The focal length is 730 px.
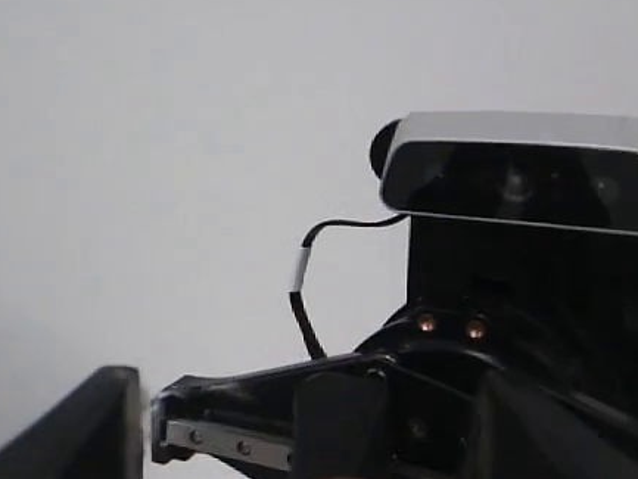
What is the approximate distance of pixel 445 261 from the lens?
211 millimetres

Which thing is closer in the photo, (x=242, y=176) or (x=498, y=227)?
(x=498, y=227)

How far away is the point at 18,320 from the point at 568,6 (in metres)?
0.58

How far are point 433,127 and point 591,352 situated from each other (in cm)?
8.8

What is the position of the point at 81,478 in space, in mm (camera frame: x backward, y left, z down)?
(-90, 29, 29)

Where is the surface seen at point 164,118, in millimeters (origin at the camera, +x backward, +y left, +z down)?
(-635, 137, -107)

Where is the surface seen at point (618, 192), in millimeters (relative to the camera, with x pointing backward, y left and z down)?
(-175, -70, -11)

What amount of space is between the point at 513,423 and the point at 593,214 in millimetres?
94

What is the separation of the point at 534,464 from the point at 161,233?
2.006 feet

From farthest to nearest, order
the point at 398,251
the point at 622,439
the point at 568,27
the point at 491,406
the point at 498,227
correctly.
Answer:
1. the point at 398,251
2. the point at 568,27
3. the point at 498,227
4. the point at 622,439
5. the point at 491,406

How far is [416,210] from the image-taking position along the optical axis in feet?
0.65

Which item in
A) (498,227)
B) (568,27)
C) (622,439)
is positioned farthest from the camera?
(568,27)

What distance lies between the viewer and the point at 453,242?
8.20 inches

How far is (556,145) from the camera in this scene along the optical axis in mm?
175

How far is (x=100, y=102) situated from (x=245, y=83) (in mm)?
131

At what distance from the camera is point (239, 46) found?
60.5 centimetres

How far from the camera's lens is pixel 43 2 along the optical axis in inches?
23.78

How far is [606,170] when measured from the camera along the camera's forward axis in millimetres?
173

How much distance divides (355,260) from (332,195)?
67 millimetres

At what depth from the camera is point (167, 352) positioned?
2.378 feet

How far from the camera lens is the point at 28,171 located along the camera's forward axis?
26.22 inches

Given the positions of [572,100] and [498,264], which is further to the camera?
[572,100]
